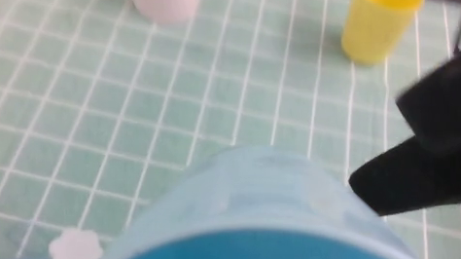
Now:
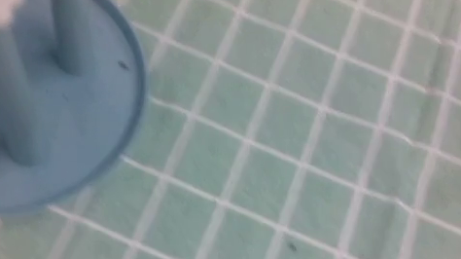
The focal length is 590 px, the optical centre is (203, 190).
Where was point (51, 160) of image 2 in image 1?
out of view
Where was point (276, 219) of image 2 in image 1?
out of view
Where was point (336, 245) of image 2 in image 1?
out of view
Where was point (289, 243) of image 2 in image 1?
out of view
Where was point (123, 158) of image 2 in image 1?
out of view
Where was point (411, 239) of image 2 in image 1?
out of view
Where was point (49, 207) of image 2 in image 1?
out of view
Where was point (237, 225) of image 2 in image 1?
out of view
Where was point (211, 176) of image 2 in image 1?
out of view
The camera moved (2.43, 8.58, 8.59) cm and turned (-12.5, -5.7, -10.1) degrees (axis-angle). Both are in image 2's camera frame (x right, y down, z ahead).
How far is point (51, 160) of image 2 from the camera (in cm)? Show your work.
Same point in image 1: out of view, so can't triangulate
Estimated depth ~ 35.7 cm
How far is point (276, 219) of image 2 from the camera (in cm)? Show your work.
Same point in image 1: out of view, so can't triangulate
Estimated depth ~ 36.6 cm
